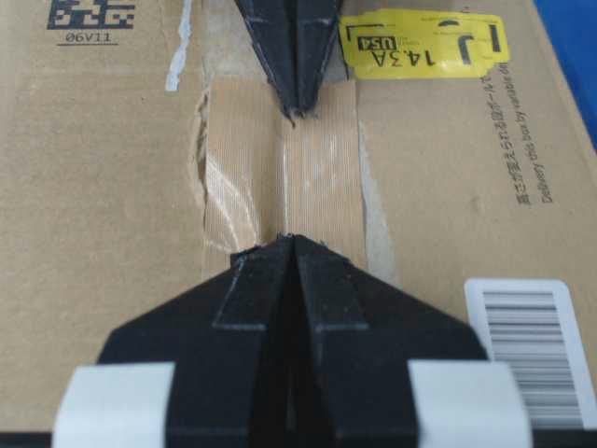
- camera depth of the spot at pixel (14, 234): 7 inches
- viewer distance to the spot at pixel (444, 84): 8 inches
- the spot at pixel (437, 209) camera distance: 7 inches
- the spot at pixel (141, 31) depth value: 8 inches
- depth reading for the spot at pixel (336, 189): 7 inches
